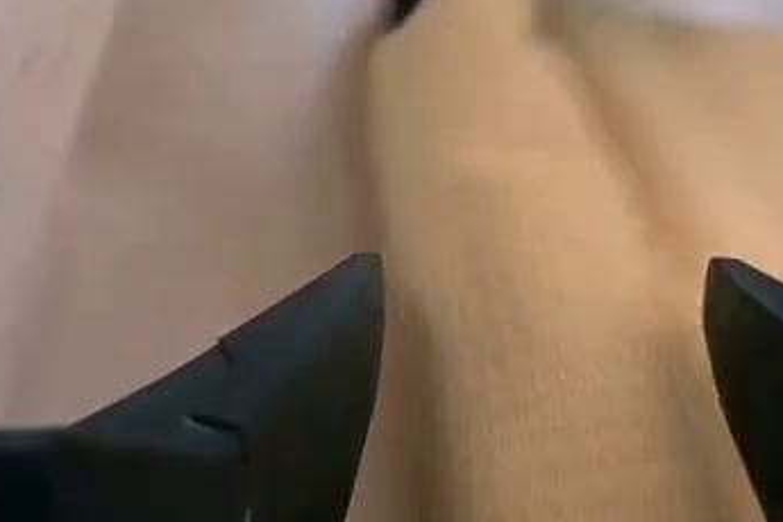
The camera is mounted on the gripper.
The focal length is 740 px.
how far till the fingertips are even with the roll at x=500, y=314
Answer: 13 mm
